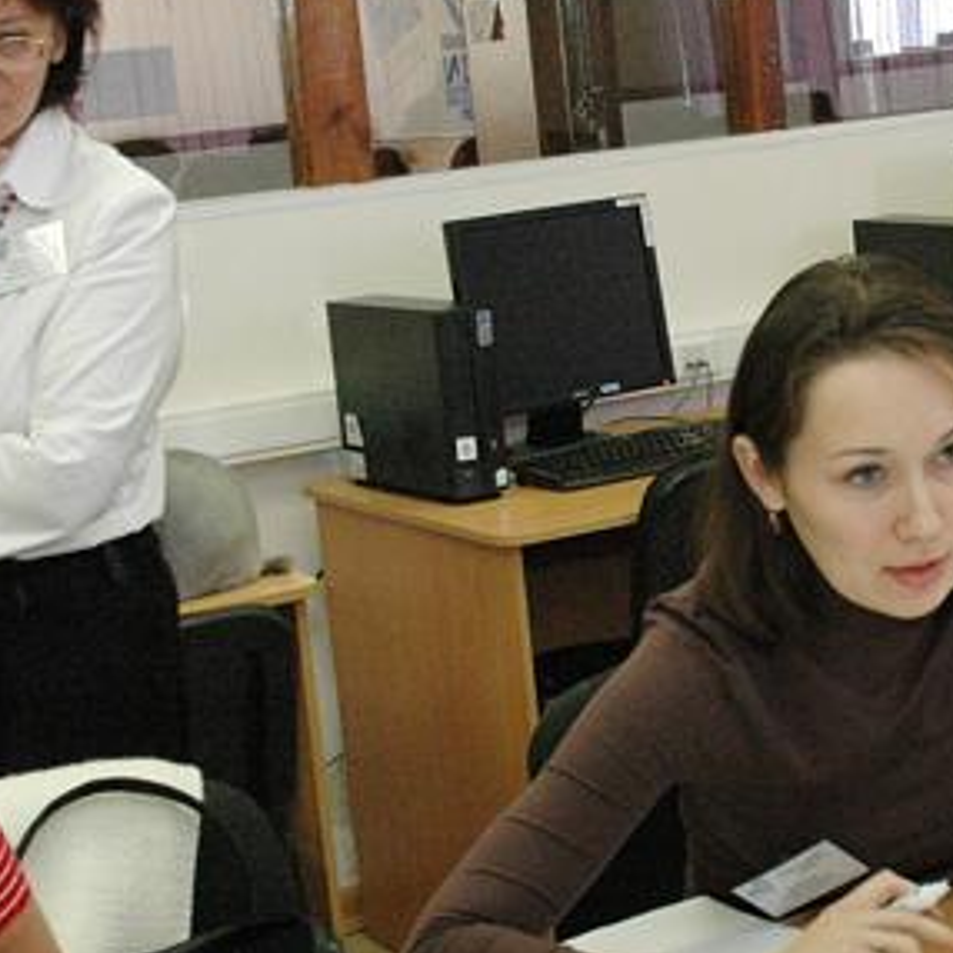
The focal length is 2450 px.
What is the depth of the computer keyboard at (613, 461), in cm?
440.2
